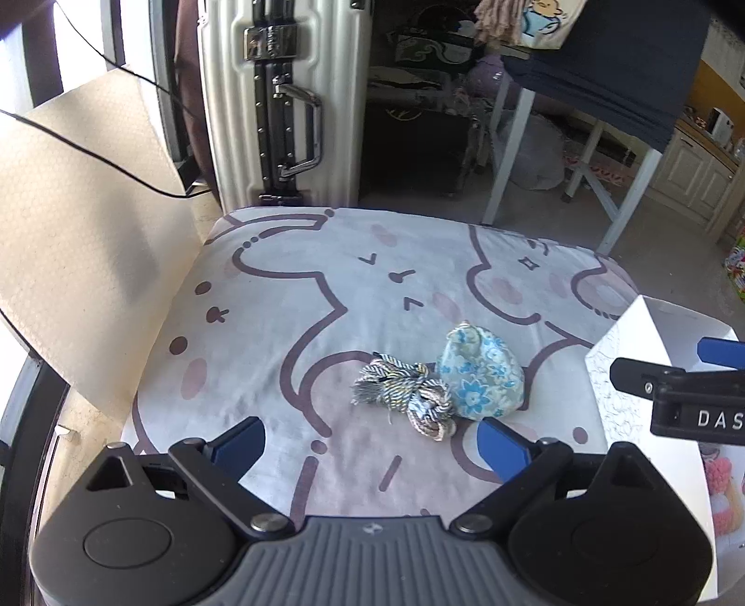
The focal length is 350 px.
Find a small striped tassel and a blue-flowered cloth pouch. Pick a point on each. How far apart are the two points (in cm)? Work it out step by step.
Small striped tassel: pixel (391, 383), depth: about 30.0 cm
Blue-flowered cloth pouch: pixel (484, 377), depth: about 31.7 cm
Offset across the image: about 9.0 cm
Depth offset = 31.7 - 30.0 = 1.7 cm
Total distance = sqrt(offset across the image^2 + depth offset^2) = sqrt(9.0^2 + 1.7^2) = 9.2 cm
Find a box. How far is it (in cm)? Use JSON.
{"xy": [655, 331], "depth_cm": 25.0}
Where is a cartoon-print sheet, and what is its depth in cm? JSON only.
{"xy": [285, 301], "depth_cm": 39.1}
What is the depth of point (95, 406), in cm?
27.5
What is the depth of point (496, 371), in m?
0.322
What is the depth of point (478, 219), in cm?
82.6
